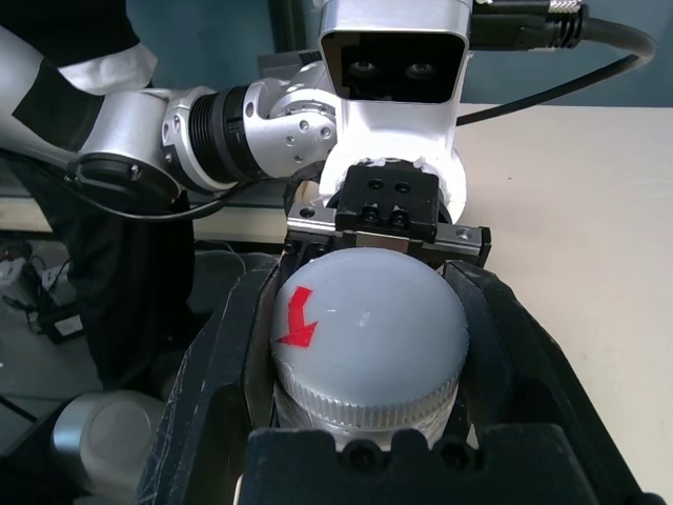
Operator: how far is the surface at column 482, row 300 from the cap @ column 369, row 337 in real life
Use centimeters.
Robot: It comes to 3.0 cm.
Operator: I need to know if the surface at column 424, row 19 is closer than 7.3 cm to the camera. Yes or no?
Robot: no
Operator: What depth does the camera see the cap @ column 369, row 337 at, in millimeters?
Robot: 100 mm, roughly.
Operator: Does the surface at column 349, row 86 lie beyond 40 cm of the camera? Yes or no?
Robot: no
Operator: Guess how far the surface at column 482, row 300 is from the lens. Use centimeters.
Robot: Around 10.4 cm.
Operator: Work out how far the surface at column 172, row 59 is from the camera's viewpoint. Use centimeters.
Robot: 139.5 cm or so.
